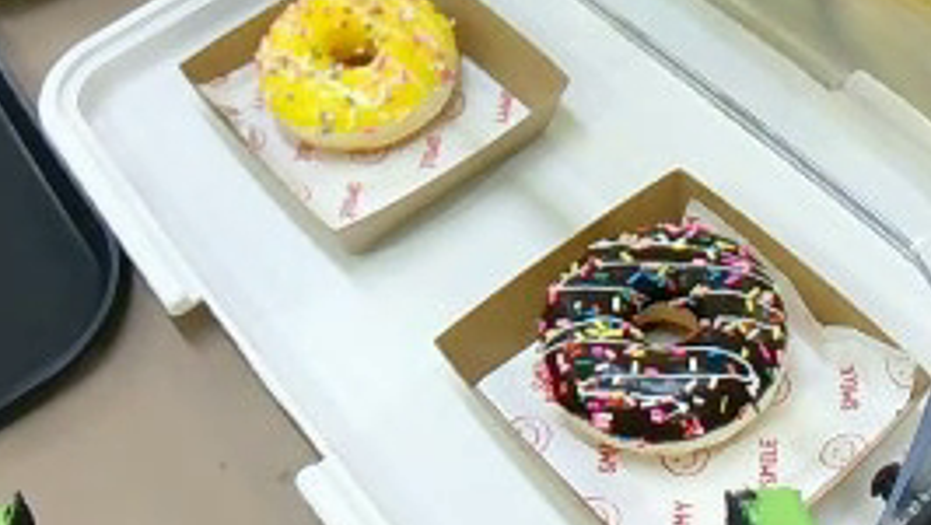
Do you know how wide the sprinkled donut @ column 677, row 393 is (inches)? 3.6 inches
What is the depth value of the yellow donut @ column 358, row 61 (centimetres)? I'd estimate 59.4 centimetres.
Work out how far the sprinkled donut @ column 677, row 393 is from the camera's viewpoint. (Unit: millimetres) Maybe 449 millimetres.
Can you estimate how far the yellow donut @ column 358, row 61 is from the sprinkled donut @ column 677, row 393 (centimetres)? Approximately 23.1 centimetres.
